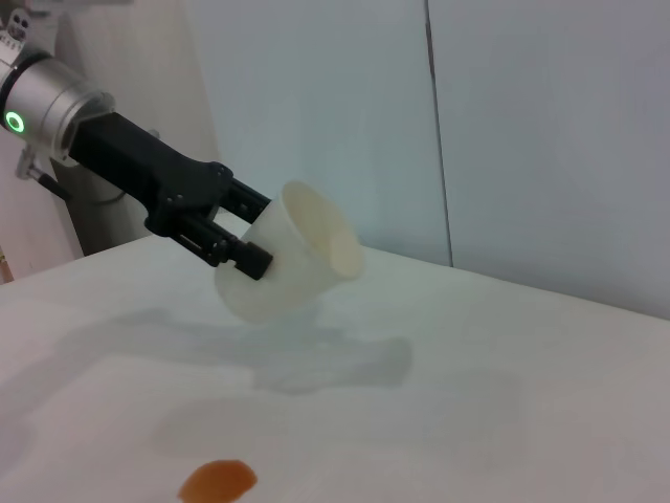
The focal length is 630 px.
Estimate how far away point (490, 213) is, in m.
0.560
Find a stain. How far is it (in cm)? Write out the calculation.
Pixel: (220, 481)
Edges: (185, 481), (257, 481)
Apparent span = 257 - 185 = 72 px
Physical span ~ 4.4 cm
Depth = focal length * physical span / apparent span = 630 * 4.4 / 72 = 38.5 cm
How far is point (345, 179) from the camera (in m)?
0.695
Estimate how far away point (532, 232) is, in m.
0.532
